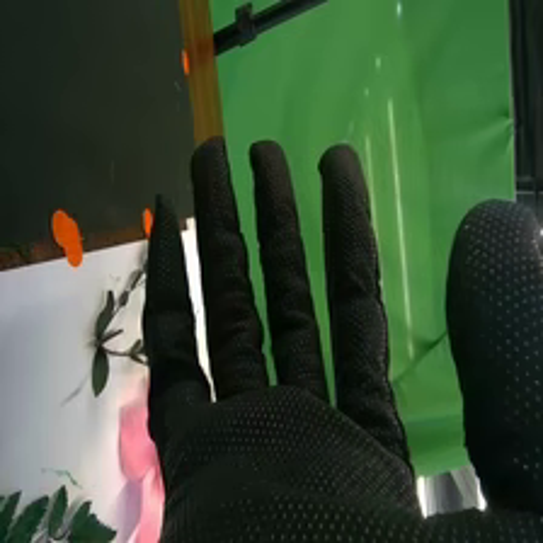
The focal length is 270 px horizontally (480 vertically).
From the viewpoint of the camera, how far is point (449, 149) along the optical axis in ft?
3.80

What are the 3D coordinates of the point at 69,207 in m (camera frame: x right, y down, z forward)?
(-0.131, -0.022, 0.173)

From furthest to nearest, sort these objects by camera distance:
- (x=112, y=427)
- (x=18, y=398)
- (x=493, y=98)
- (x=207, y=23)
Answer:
(x=493, y=98) → (x=207, y=23) → (x=112, y=427) → (x=18, y=398)

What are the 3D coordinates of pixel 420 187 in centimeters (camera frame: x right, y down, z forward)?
(63.7, -20.0, 118.4)

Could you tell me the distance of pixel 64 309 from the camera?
163 millimetres

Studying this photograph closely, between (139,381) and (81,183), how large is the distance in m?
0.09

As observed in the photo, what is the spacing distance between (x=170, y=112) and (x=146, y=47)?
45 mm

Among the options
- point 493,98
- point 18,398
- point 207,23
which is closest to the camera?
point 18,398

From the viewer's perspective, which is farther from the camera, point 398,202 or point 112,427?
point 398,202

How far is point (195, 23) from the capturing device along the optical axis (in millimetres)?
407

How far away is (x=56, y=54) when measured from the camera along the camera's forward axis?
17.5 cm

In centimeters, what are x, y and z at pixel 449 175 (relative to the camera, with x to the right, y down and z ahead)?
(75.3, -22.6, 116.5)

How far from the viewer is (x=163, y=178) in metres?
0.28

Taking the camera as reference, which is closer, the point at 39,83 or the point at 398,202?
the point at 39,83

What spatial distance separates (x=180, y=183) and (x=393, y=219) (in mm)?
1095

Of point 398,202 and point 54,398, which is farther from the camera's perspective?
point 398,202

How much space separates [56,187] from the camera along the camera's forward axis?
0.544 feet

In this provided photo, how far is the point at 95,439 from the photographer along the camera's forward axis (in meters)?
0.18

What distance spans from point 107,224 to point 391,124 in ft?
3.98

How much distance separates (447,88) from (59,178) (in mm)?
1345

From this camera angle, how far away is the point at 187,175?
336 millimetres

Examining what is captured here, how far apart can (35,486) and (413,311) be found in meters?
1.30

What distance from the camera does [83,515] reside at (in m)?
0.16
